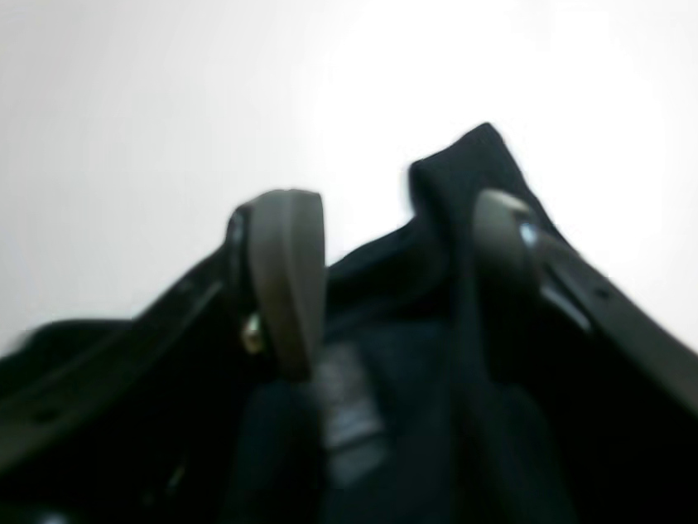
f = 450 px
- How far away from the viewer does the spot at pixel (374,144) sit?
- 0.24 m, roughly.
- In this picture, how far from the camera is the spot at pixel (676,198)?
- Its depth is about 0.21 m.
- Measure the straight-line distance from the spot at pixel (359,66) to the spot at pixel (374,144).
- Close to 0.05 m.
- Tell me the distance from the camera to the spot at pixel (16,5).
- 0.31 m.
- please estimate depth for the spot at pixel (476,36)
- I'd say 0.26 m.
